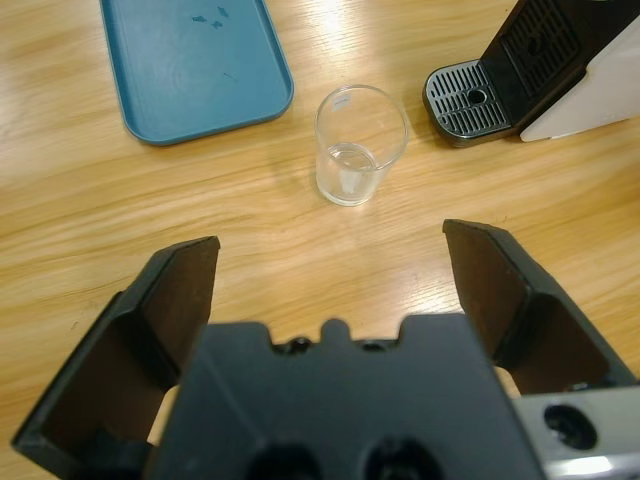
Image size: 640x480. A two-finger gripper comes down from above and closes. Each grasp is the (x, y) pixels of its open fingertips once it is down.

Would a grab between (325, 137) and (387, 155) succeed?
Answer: No

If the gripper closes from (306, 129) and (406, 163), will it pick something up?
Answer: Yes

